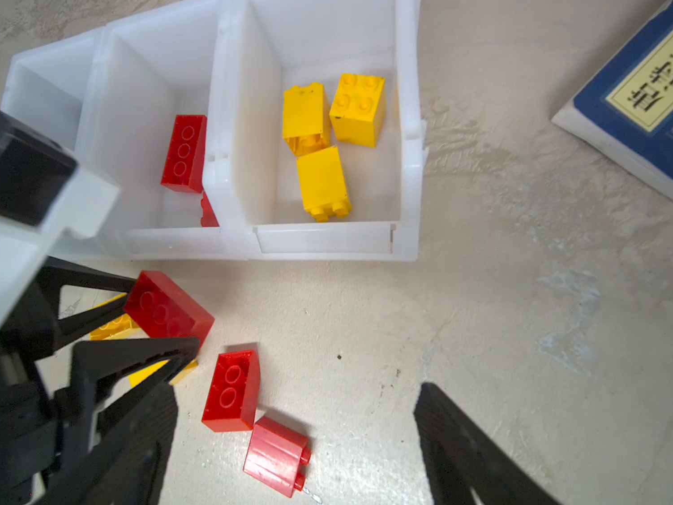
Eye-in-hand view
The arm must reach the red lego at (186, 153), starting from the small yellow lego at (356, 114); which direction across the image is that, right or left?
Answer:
left
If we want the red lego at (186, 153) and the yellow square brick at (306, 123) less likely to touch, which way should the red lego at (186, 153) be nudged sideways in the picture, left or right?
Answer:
left
